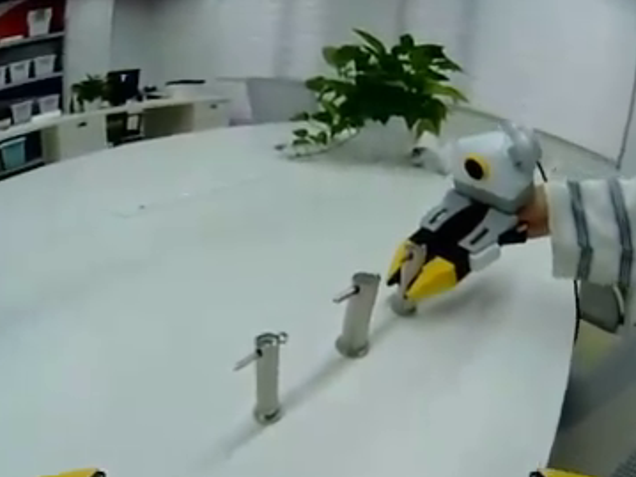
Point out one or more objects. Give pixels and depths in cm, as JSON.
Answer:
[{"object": "leafy plant", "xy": [383, 78], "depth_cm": 87.0}]

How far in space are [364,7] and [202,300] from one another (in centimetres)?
308.3

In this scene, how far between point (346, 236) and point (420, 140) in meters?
0.671

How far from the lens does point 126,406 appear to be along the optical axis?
0.208 m

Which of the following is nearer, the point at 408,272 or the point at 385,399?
the point at 385,399

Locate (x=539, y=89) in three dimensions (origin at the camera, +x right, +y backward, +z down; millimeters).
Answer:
(1406, -2004, -1039)

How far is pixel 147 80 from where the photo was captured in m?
4.924

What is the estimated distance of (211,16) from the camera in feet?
12.497

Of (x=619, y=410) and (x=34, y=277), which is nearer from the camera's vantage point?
(x=619, y=410)

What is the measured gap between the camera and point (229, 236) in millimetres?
461

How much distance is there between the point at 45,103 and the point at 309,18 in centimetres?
360.5

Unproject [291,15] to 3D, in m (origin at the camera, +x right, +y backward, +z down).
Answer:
(-0.231, -3.116, -2.149)

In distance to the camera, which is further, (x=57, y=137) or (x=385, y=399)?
(x=57, y=137)

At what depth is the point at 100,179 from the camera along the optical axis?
2.247ft

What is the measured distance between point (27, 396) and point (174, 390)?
0.395ft

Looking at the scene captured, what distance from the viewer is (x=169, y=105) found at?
307.5 centimetres

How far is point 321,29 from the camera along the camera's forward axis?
2964 millimetres

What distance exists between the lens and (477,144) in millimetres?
320
